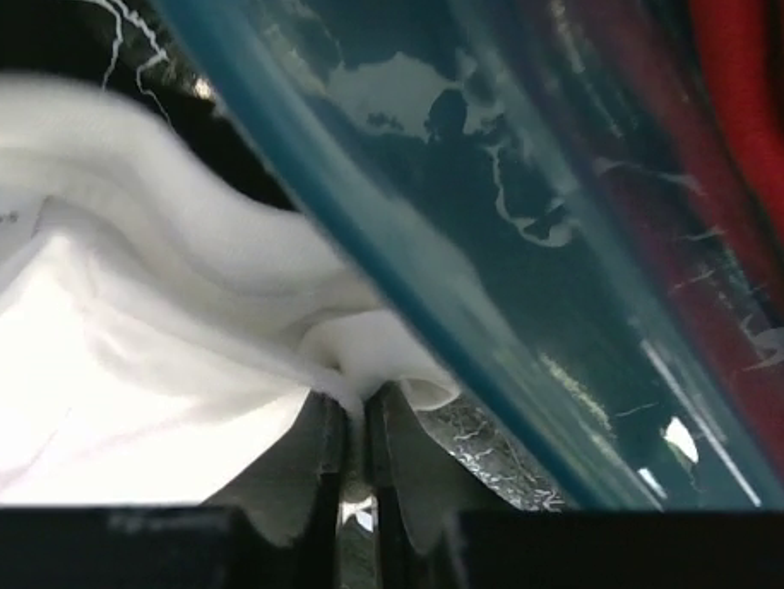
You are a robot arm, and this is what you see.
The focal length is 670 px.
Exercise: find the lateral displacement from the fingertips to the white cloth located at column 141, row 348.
46 millimetres left
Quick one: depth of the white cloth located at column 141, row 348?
143 millimetres
